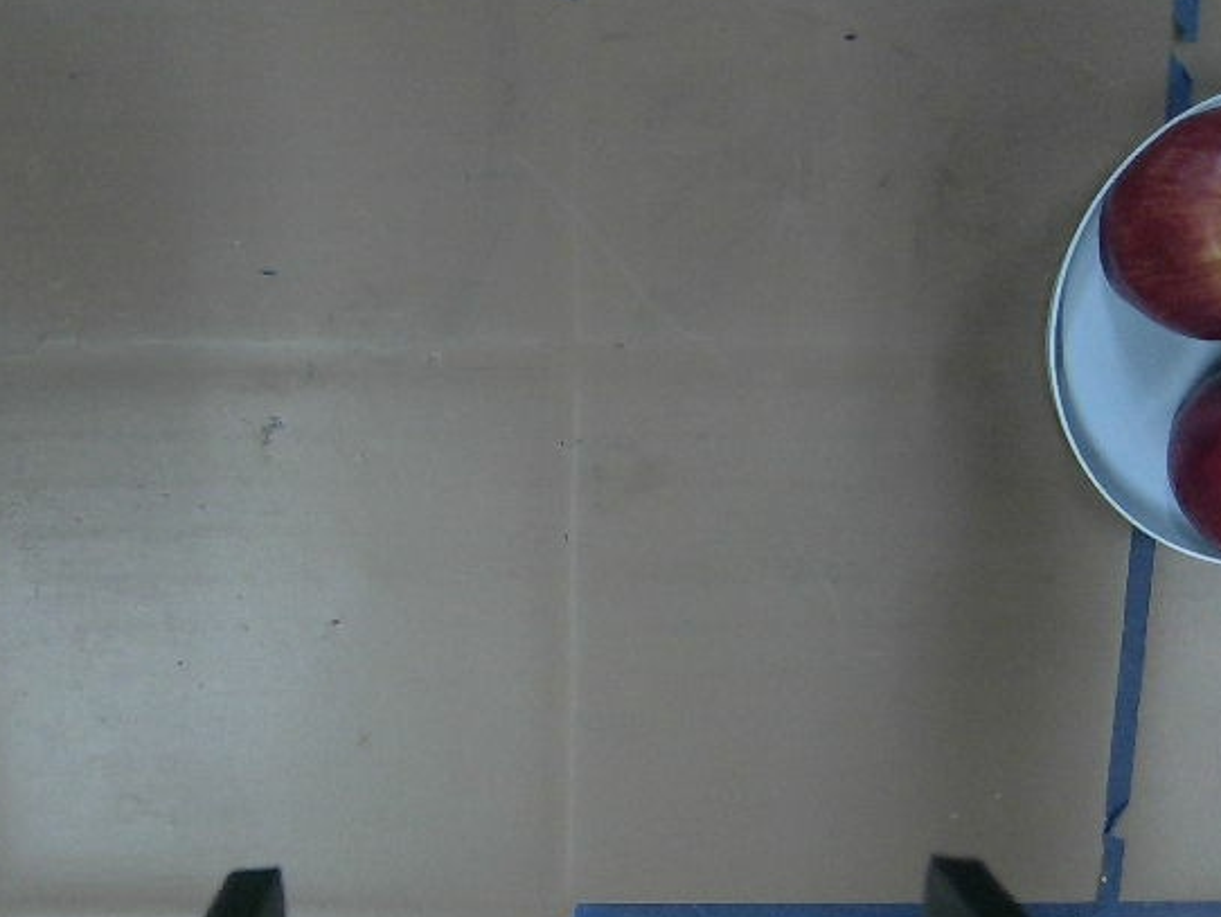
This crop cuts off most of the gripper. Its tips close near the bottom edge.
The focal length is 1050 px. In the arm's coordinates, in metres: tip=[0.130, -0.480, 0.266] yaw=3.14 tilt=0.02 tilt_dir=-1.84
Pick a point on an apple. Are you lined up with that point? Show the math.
Apple: at (1170, 212)
Going straight down, the gripper lands at: (552, 602)
Offset right in the picture: about 0.204 m
Offset up in the picture: about 0.135 m
Picture right, in the arm's axes = (cos(yaw), sin(yaw)) = (cos(3.14), sin(3.14)) = (-1.000, 0.002)
Picture up, in the arm's axes = (-sin(yaw), cos(yaw)) = (-0.002, -1.000)
Move = offset right * picture right + offset up * picture up = 0.204 * (-1.000, 0.002) + 0.135 * (-0.002, -1.000) = (-0.204, -0.135) m
Goal = tip + move = (0.130, -0.480) + (-0.204, -0.135) = (-0.074, -0.615) m
Distance to move = sqrt((-0.204)^2 + (-0.135)^2) = 0.245 m
Lined up (within 0.02 m)? 0.245 >= 0.02, so no
